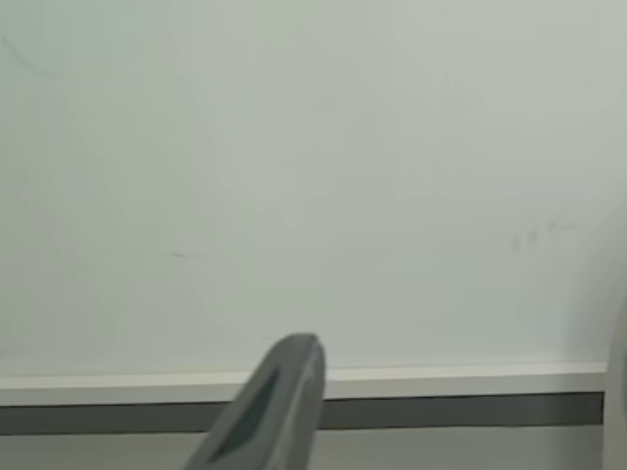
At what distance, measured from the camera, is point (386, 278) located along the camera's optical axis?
2.066 ft

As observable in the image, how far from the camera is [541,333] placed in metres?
0.63

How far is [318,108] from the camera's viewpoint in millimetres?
567

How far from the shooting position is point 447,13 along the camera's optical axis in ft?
1.68

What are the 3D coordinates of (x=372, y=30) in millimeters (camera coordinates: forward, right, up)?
(530, 41, 138)

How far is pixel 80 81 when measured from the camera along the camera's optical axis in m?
0.60

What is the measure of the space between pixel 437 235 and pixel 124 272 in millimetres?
265

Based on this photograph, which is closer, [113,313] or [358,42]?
[358,42]

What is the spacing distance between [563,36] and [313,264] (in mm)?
268

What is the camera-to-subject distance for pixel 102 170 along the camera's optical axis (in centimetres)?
63.3

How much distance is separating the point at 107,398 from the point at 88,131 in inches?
10.46

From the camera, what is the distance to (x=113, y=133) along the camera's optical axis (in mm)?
613

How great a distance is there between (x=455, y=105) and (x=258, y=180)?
164mm

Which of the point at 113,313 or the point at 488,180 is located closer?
the point at 488,180

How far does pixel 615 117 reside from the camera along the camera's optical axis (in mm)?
519

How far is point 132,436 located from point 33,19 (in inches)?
15.54

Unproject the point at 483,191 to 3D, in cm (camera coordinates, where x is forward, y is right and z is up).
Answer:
(57.1, 12.8, 3.5)

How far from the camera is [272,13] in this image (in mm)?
540

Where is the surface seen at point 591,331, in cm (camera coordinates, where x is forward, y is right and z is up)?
(61.6, 23.5, -8.1)

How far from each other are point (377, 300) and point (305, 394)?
1.806ft
